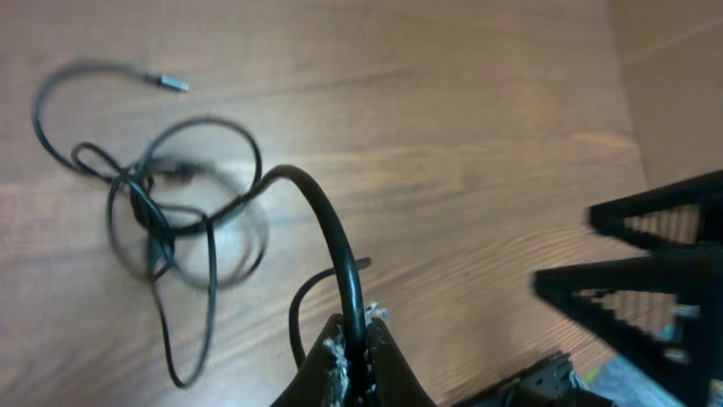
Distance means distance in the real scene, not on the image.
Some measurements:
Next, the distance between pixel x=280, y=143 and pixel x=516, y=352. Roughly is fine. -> 48 cm
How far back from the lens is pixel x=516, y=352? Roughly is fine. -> 58 cm
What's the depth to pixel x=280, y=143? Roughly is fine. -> 45 cm
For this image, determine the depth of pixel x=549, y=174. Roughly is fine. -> 67 cm
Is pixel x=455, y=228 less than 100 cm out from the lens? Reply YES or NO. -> YES
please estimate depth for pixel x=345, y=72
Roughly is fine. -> 50 cm
